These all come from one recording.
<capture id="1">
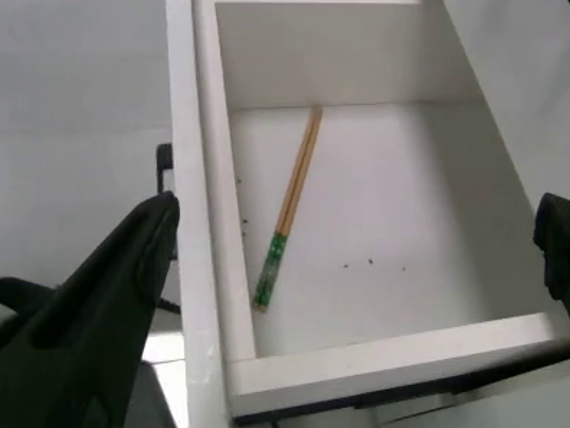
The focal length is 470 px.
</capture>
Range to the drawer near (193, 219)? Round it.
~26 centimetres

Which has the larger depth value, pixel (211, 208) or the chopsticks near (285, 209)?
the chopsticks near (285, 209)

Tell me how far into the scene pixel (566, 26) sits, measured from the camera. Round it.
~24 centimetres

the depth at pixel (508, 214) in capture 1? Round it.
~47 centimetres

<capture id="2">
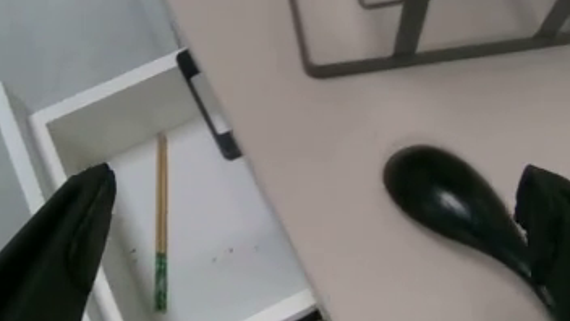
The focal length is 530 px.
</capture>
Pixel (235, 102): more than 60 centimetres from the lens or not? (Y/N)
N

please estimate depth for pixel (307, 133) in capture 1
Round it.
~50 centimetres

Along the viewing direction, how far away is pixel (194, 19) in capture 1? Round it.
~40 centimetres

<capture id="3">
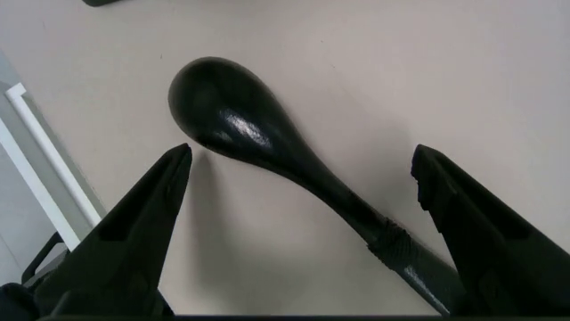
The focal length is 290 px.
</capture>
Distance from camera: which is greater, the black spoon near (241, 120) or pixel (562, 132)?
pixel (562, 132)

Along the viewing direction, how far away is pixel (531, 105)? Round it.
~14 centimetres

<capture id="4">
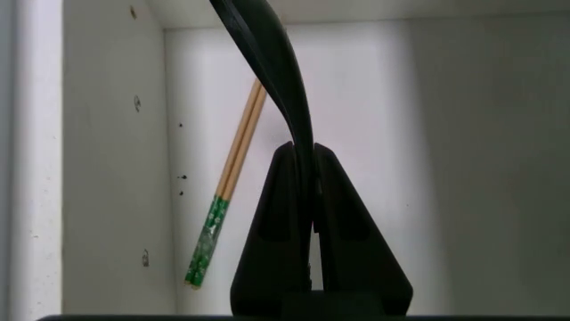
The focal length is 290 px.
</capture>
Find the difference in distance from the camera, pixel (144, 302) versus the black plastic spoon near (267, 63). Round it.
~8 centimetres

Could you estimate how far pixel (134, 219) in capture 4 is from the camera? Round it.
~17 centimetres

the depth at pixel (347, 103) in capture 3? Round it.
~14 centimetres

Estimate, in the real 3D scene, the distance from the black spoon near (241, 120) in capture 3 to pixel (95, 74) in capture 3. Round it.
~9 centimetres

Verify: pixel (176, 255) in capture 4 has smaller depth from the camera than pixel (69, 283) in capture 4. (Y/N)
N

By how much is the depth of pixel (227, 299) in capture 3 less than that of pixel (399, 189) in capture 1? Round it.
35 centimetres

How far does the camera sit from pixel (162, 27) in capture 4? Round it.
~25 centimetres

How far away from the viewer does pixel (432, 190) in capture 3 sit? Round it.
~11 centimetres

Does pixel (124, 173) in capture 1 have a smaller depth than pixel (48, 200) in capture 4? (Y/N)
N

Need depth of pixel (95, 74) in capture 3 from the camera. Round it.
~14 centimetres

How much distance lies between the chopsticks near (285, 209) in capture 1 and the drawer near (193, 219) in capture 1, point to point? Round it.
~20 centimetres

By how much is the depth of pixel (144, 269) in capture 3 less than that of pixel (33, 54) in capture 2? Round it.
110 centimetres

